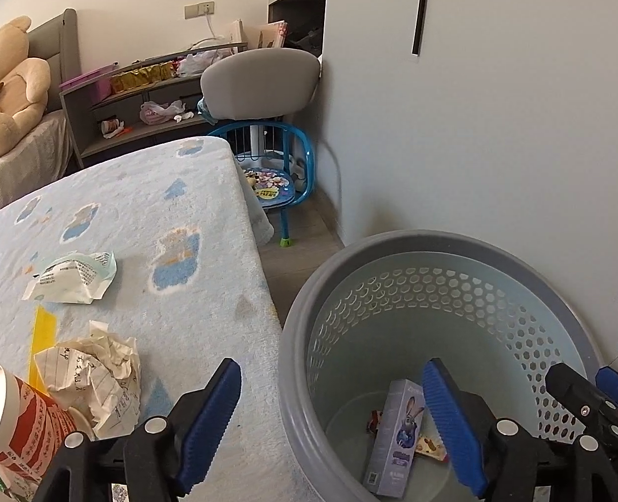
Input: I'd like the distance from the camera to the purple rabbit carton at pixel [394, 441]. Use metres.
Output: approx. 0.299 m
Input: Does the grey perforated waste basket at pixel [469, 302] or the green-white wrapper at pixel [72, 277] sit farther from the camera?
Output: the grey perforated waste basket
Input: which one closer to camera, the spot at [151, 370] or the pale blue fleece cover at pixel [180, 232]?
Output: the spot at [151, 370]
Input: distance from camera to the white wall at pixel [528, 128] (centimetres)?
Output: approx. 27.5 cm
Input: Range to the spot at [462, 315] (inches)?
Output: approx. 11.6 in
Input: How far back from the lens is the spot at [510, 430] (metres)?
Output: approx. 0.059 m
